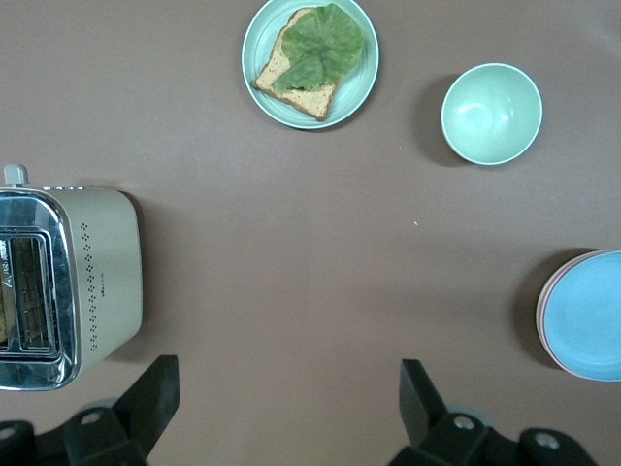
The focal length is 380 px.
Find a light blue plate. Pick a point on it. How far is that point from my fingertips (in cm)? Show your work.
Where the fingertips would meet: at (289, 379), depth ≈ 16.4 cm
Light blue plate: at (354, 87), depth ≈ 55.4 cm
Forward = object depth − fingertip depth = 55.4 − 16.4 = 39.0 cm
Right of the fingertips ≈ 7.1 cm
Down from the fingertips ≈ -28.3 cm
Straight-line distance = √(forward² + right² + down²) = √(39.0² + 7.1² + (-28.3)²) = 48.7 cm
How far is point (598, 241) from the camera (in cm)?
57.0
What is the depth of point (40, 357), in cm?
47.1
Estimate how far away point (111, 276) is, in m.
0.52
